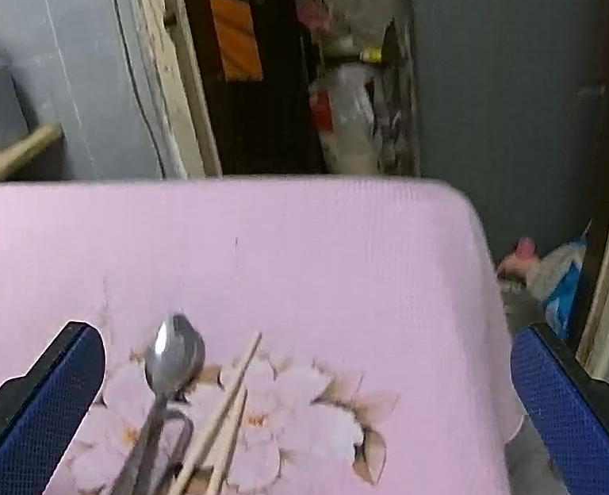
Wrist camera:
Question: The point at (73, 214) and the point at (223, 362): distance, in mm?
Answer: 228 millimetres.

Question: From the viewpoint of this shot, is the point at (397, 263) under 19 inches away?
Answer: Yes.

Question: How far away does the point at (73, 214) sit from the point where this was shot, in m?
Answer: 0.417 metres.

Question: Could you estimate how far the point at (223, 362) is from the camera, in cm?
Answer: 29.3 centimetres.

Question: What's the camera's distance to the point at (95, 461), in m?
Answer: 0.237 metres.

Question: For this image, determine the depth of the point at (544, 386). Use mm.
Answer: 93 millimetres.

